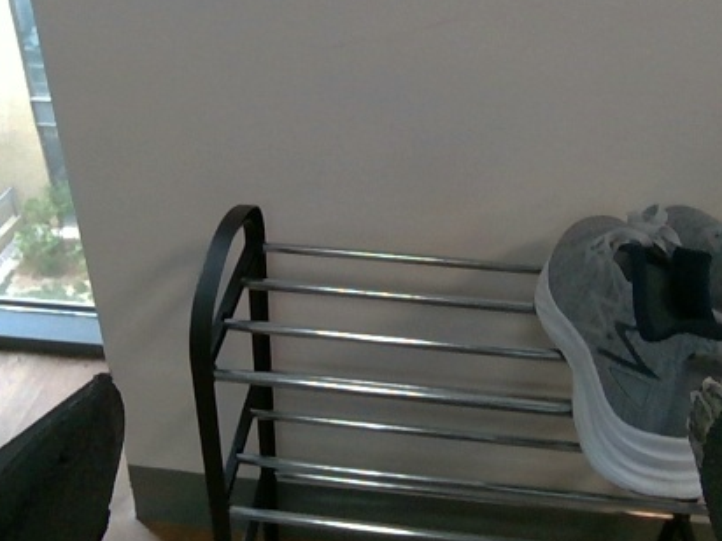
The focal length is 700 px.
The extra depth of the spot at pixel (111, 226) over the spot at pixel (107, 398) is 51.3 cm.
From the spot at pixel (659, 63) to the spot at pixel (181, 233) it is 40.0 cm.
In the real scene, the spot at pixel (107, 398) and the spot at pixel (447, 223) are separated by 48.7 cm, point to point.
